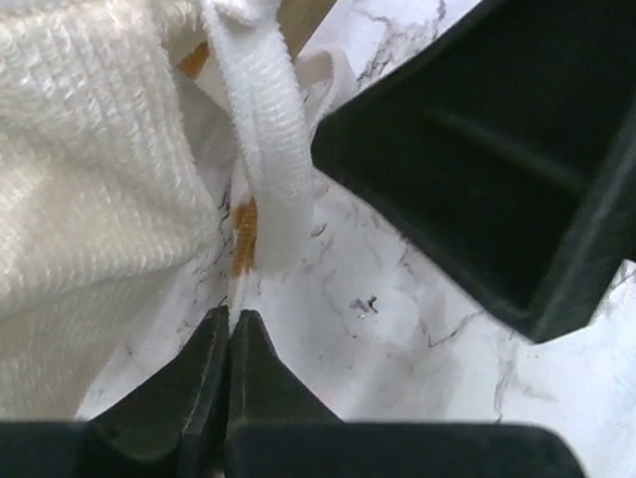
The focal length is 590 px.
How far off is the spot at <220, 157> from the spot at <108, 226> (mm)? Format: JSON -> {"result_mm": 120}
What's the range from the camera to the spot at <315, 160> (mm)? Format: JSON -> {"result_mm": 145}
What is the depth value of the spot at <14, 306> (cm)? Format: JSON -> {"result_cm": 7.5}
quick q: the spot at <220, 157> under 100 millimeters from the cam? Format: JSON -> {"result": false}
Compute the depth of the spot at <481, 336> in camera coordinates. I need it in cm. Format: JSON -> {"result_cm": 22.9}
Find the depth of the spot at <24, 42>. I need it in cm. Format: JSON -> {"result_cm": 6.2}
